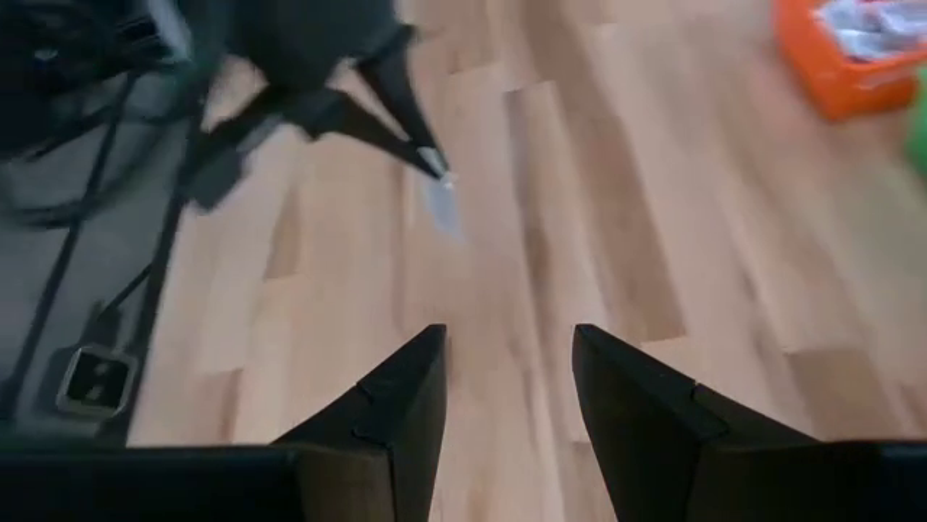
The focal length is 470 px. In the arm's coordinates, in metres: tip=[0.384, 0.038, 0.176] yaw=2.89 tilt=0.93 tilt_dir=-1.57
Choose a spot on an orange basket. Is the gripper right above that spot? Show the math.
Orange basket: at (855, 87)
Going straight down, the gripper lands at: (594, 450)
Error right in the image ≈ 0.177 m
Error up in the image ≈ 0.186 m
Image right, in the arm's axes = (cos(yaw), sin(yaw)) = (cos(2.89), sin(2.89)) = (-0.969, 0.249)
Image up, in the arm's axes = (-sin(yaw), cos(yaw)) = (-0.249, -0.969)
Move = error right · image right + error up · image up = 0.177 · (-0.969, 0.249) + 0.186 · (-0.249, -0.969) = (-0.218, -0.136) m
Target = tip + move = (0.384, 0.038) + (-0.218, -0.136) = (0.166, -0.098) m
Length of the move = √((-0.218)² + (-0.136)²) = 0.257 m
Lined up (within 0.02 m)? 0.257 ≥ 0.02, so no
